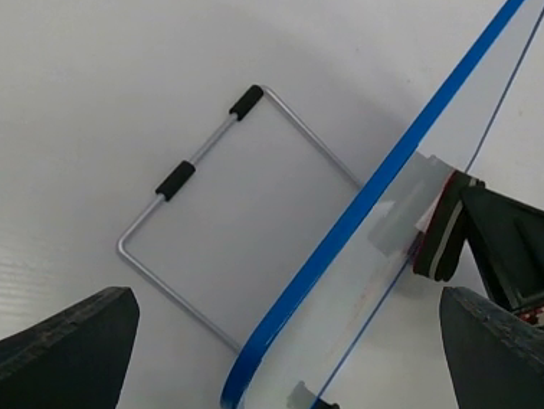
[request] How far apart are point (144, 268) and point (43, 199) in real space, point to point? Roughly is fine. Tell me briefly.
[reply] About 66 millimeters apart.
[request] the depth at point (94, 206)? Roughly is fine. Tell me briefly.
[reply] 326 millimeters.
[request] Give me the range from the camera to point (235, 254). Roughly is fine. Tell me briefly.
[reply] I'd say 355 millimeters.
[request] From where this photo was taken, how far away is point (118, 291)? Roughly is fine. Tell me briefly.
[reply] Roughly 146 millimeters.
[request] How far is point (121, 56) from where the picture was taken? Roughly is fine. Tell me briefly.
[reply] That's 354 millimeters.
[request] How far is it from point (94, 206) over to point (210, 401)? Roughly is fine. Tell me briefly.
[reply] The distance is about 131 millimeters.
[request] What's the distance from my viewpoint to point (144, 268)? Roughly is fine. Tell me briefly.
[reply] It's 326 millimeters away.
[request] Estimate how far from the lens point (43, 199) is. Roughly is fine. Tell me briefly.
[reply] Somewhere near 315 millimeters.
